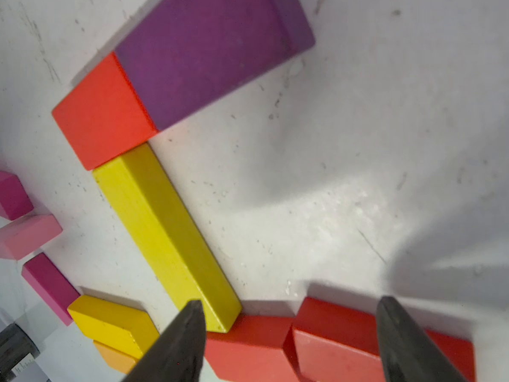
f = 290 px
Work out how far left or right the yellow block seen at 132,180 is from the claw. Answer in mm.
For the yellow block seen at 132,180: 65 mm to the left.

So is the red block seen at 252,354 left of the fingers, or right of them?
Hmm, left.

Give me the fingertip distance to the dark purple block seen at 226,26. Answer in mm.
Roughly 84 mm.

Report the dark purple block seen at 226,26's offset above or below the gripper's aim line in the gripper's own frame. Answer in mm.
The gripper's vertical error to the dark purple block seen at 226,26, expressed in its own frame, is 81 mm up.

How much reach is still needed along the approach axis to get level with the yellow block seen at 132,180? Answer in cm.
3.8 cm.

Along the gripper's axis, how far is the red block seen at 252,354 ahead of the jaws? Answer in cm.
1.6 cm forward.

